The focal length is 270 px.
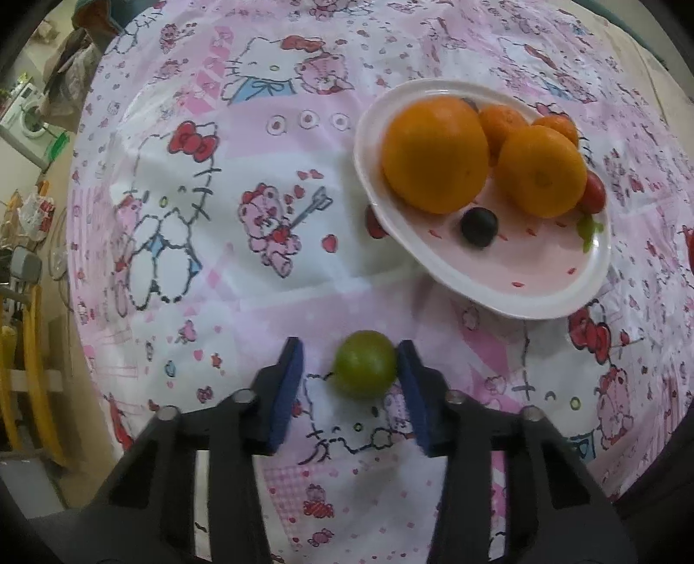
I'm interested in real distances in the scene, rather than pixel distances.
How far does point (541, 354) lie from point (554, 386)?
2.4 cm

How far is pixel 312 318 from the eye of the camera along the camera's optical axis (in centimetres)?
13.1

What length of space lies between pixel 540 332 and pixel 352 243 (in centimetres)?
12.8

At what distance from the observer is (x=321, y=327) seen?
0.426ft

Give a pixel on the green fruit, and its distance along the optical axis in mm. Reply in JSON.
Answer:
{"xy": [365, 363], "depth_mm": 106}

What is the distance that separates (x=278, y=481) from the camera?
0.335 feet

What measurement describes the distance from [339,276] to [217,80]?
205 mm

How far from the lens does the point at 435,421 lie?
0.228 feet

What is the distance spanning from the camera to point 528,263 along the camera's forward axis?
0.141m

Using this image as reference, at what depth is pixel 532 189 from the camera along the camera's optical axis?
0.411ft

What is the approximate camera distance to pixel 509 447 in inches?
2.36

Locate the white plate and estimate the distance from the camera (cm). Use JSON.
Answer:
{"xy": [541, 299], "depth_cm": 11.6}

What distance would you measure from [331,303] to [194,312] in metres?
0.072

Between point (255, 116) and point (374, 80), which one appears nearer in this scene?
point (255, 116)

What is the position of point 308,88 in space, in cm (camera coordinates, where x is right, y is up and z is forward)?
(-3.1, 14.6, 16.7)

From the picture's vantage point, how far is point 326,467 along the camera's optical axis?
10.9cm

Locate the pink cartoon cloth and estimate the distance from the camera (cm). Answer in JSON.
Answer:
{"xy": [216, 269], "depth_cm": 13.2}

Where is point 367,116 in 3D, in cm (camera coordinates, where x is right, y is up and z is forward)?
(1.2, 10.3, 14.8)

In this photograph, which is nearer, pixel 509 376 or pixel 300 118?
pixel 509 376

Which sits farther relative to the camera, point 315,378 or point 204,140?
point 204,140
